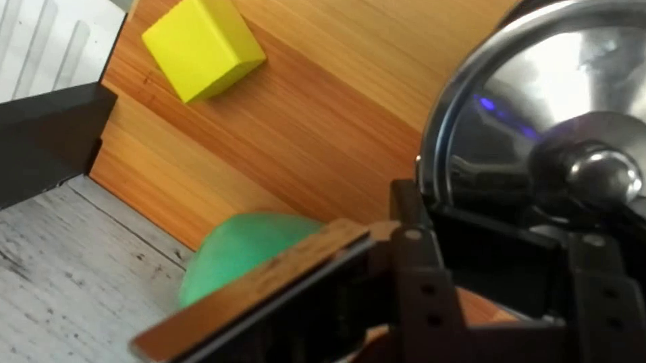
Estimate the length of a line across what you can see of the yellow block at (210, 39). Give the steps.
Real size ≈ 3.8 cm
Edges: (163, 71), (242, 19)
Size in pixels = √((242 − 163)² + (71 − 19)²) = 95 px
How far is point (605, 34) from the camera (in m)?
0.133
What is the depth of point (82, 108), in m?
0.210
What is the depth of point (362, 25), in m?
0.196
